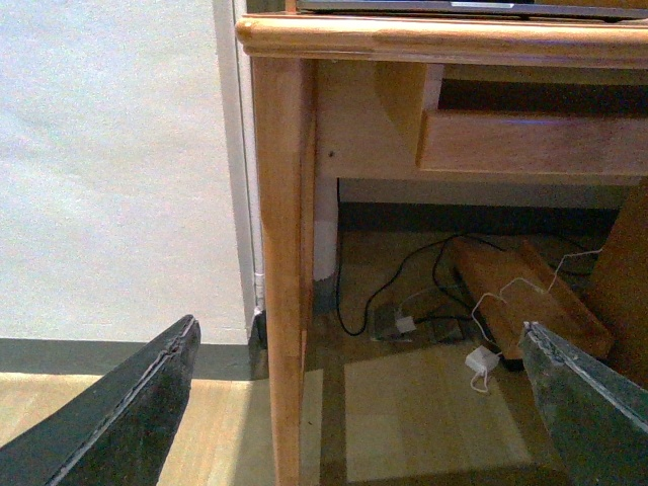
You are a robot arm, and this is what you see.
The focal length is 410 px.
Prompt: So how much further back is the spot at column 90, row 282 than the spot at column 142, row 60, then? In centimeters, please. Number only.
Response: 20.6

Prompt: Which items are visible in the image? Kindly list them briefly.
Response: Wooden desk, cables, white adapter, wooden tray-like object, white panel, gripper fingers

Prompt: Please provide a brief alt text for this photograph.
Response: A view beneath a wooden desk shows cables and a wooden tray-like object on the floor.

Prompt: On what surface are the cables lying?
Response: The cables are lying on a smooth, light brown floor.

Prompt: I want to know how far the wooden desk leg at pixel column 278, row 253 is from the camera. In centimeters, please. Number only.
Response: 39.7

